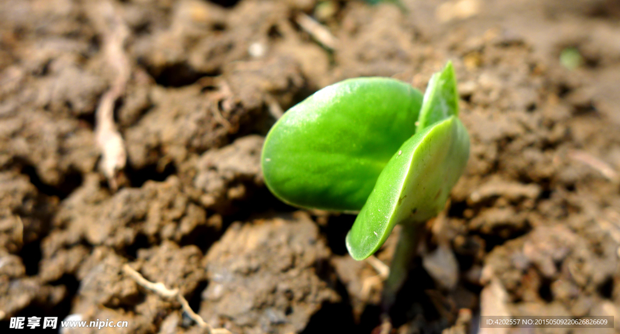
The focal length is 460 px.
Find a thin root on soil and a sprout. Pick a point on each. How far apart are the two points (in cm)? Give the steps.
Thin root on soil: pixel (171, 296), depth ≈ 9.2 cm
Sprout: pixel (370, 157), depth ≈ 8.7 cm
Offset in the image plane ≈ 4.7 cm
Depth offset = 9.2 − 8.7 = 0.5 cm
Total distance = √(offset in the image plane² + depth offset²) = √(4.7² + 0.5²) = 4.7 cm
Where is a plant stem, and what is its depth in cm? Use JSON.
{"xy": [401, 262], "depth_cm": 9.9}
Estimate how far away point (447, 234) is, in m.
0.111
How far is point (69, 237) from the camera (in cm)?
10.3
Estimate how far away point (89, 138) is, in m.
0.115
